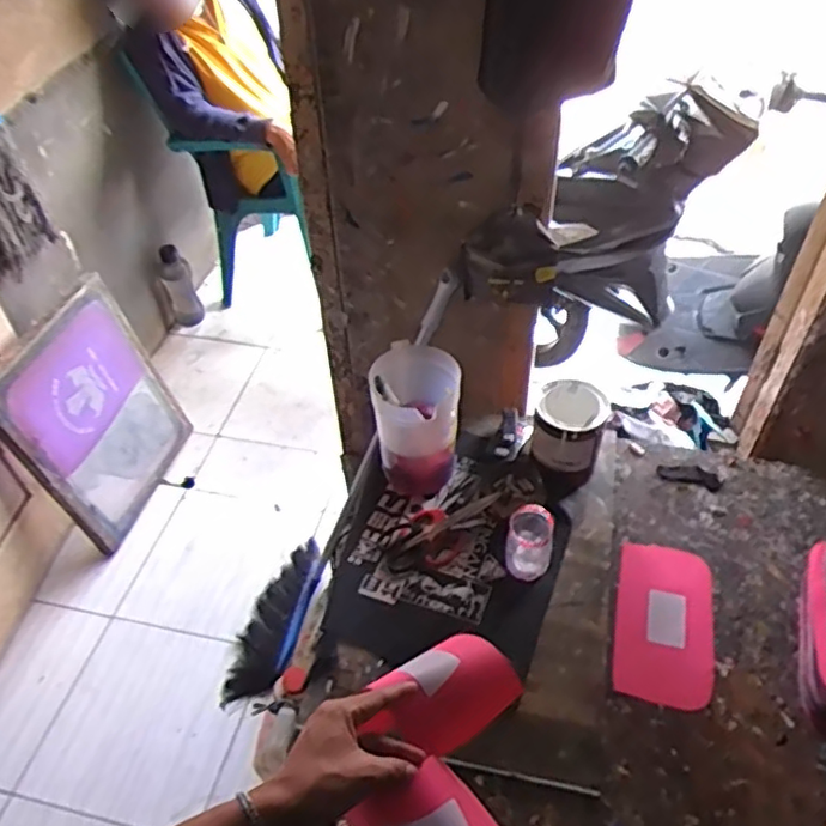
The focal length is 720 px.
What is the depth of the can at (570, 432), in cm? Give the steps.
Opposite edges: (588, 382), (550, 496)
True size ≈ 19.3 cm
Apparent size = √((588 - 550)² + (496 - 382)²) = 120 px
Depth = focal length × true size / apparent size = 720 × 19.3 / 120 = 115.8 cm
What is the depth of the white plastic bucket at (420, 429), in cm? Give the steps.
Opposite edges: (419, 344), (409, 497)
True size ≈ 23.9 cm
Apparent size = √((419 - 409)² + (497 - 344)²) = 153 px
Depth = focal length × true size / apparent size = 720 × 23.9 / 153 = 112.5 cm
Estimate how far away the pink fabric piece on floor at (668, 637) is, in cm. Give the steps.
Opposite edges: (670, 547), (660, 705)
True size ≈ 22.3 cm
Apparent size = √((670 - 660)² + (705 - 547)²) = 158 px
Depth = focal length × true size / apparent size = 720 × 22.3 / 158 = 101.6 cm
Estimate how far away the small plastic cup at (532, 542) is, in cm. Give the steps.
Opposite edges: (536, 504), (523, 581)
True size ≈ 11.3 cm
Apparent size = √((536 - 523)² + (581 - 504)²) = 78 px
Depth = focal length × true size / apparent size = 720 × 11.3 / 78 = 104.3 cm
